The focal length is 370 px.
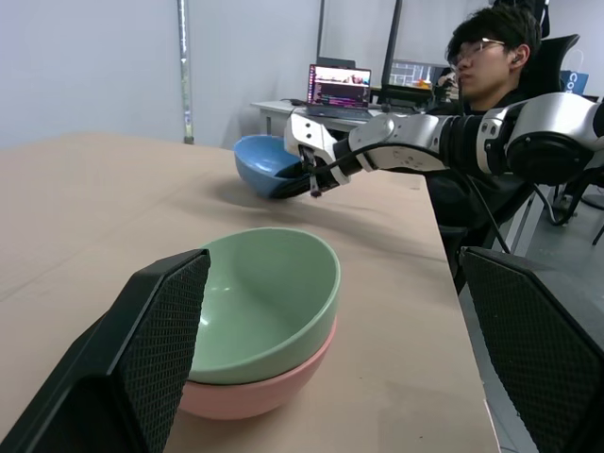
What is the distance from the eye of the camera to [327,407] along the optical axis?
0.796 ft

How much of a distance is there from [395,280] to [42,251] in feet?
1.224

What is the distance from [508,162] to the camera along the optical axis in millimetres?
350

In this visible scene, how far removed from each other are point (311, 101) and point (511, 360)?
1688 millimetres

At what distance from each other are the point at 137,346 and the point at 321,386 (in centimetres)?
21.9

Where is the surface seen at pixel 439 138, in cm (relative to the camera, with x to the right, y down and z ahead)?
(14.8, -9.7, 40.1)

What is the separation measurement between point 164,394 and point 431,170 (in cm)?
40.7

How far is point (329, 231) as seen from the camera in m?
0.474

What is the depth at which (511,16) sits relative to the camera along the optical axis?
0.871 meters

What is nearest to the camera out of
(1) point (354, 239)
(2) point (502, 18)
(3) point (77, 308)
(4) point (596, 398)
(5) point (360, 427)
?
(4) point (596, 398)

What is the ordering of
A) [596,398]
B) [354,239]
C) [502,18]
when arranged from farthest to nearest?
[502,18] → [354,239] → [596,398]

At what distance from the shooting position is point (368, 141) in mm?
453

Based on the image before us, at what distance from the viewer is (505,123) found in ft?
1.153

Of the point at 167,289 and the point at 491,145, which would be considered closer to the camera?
the point at 167,289

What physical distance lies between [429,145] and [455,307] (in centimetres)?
17.5

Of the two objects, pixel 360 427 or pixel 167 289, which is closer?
pixel 167 289

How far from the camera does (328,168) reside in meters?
0.480

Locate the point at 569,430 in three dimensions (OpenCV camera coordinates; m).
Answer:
(0.046, 0.035, 0.063)

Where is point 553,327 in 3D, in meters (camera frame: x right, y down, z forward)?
(0.046, 0.018, 0.067)

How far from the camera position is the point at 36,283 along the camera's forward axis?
1.111ft

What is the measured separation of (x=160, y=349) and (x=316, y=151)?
425 mm

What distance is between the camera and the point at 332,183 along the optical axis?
50.1 cm

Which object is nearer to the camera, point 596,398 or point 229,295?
point 596,398
